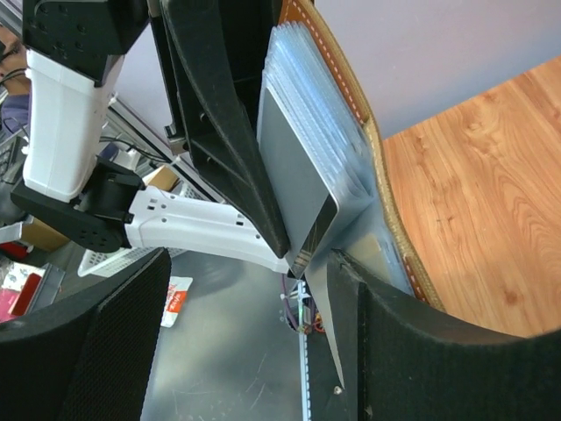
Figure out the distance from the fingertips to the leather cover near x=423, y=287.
6.7 centimetres from the fingertips.
